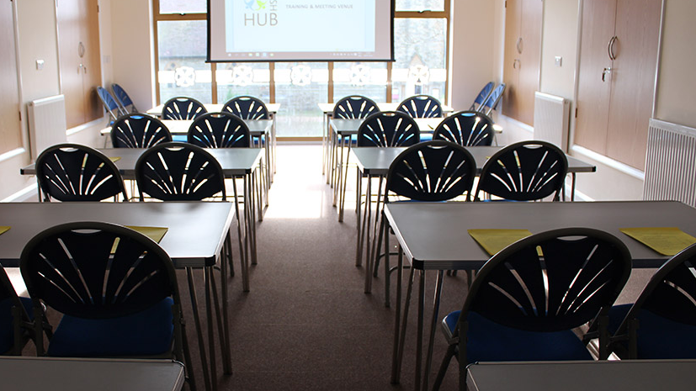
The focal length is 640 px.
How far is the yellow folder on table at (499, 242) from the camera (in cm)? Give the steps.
Edge pixels: (468, 234), (532, 234)
Real size ≈ 21.6 cm
Size in the image = 532 - 468 = 64 px
Distance from the camera = focal length × real size / size in the image = 640 × 21.6 / 64 = 216.0 cm
